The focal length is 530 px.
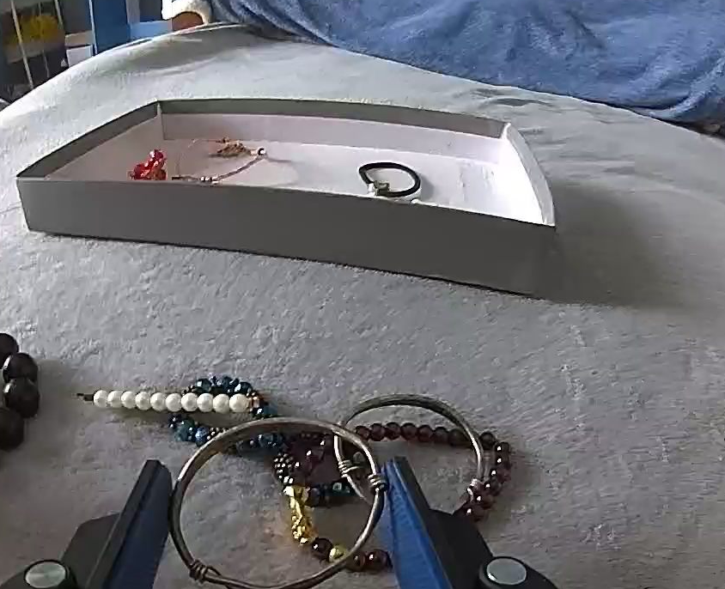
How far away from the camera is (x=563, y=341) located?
0.22 m

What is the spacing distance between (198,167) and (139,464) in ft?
0.87

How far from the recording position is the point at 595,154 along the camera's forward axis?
499 mm

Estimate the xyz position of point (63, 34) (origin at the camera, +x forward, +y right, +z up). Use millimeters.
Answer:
(1810, -1216, 1165)

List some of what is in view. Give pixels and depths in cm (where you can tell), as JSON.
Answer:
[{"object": "black hair tie", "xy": [388, 178]}, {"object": "silver bangle", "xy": [277, 519]}, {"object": "grey box", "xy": [277, 229], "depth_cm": 24.7}, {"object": "blue blanket", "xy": [535, 13], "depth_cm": 86.7}, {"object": "pearl strand", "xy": [174, 401]}]

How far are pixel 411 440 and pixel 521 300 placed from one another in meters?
0.11

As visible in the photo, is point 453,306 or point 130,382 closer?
point 130,382

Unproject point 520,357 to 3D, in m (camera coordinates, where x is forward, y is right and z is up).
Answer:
(0.209, 0.065, -0.024)

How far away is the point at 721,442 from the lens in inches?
6.81

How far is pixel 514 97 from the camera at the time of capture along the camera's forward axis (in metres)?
0.70

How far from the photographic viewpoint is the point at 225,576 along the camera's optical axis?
118 mm

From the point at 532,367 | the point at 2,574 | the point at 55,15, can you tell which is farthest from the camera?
the point at 55,15

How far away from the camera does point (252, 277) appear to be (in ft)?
0.80

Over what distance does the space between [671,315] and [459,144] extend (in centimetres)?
21.2

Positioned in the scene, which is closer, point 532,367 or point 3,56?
point 532,367

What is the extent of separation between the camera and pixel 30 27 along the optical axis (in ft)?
5.55

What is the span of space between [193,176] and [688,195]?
0.45 m

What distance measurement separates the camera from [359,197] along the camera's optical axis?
0.763 ft
